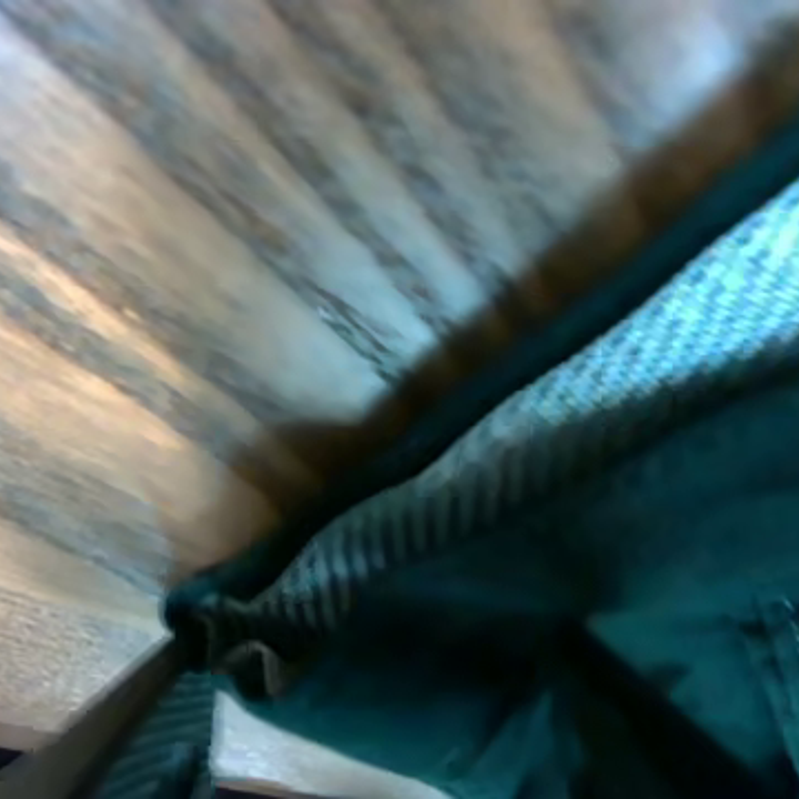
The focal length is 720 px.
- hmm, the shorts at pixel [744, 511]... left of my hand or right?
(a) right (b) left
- a
